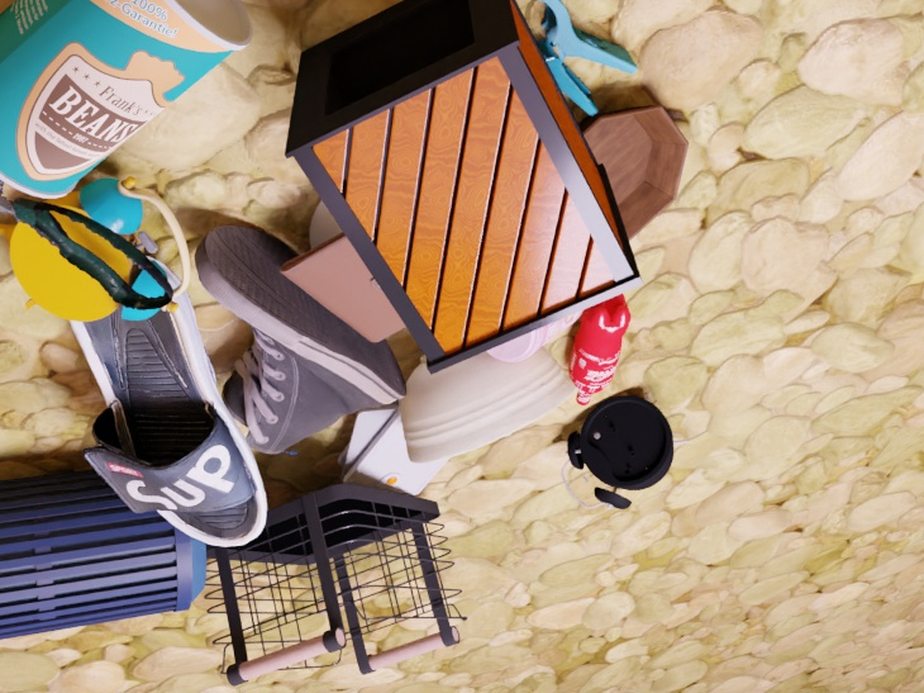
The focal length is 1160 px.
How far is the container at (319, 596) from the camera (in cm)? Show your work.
Edges: (209, 591), (455, 591)
Actual size across the view ≈ 22.4 cm
Size in pixels = 455 - 209 = 246 px
Distance = focal length · actual size / size in pixels = 1160 · 22.4 / 246 = 105.6 cm
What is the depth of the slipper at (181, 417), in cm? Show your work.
Edges: (110, 314), (205, 543)
Actual size across the view ≈ 18.3 cm
Size in pixels = √((205 - 110)² + (543 - 314)²) = 248 px
Distance = focal length · actual size / size in pixels = 1160 · 18.3 / 248 = 85.6 cm
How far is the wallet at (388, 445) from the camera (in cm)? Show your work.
Edges: (340, 458), (446, 459)
Actual size across the view ≈ 9.6 cm
Size in pixels = √((446 - 340)² + (459 - 458)²) = 106 px
Distance = focal length · actual size / size in pixels = 1160 · 9.6 / 106 = 105.1 cm
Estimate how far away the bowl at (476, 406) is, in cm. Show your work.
Edges: (402, 420), (573, 385)
Actual size across the view ≈ 14.5 cm
Size in pixels = √((573 - 402)² + (420 - 385)²) = 175 px
Distance = focal length · actual size / size in pixels = 1160 · 14.5 / 175 = 96.1 cm
